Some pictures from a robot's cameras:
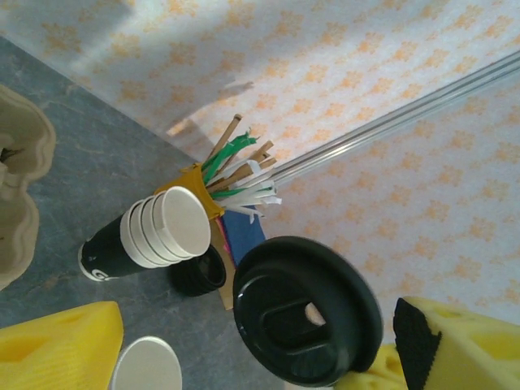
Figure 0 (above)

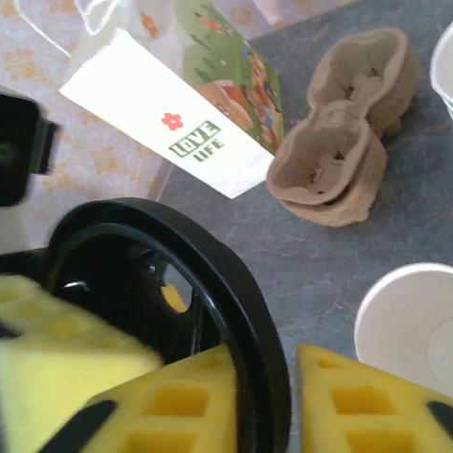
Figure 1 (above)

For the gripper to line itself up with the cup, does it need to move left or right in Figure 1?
Right
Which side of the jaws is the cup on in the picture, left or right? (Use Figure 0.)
Left
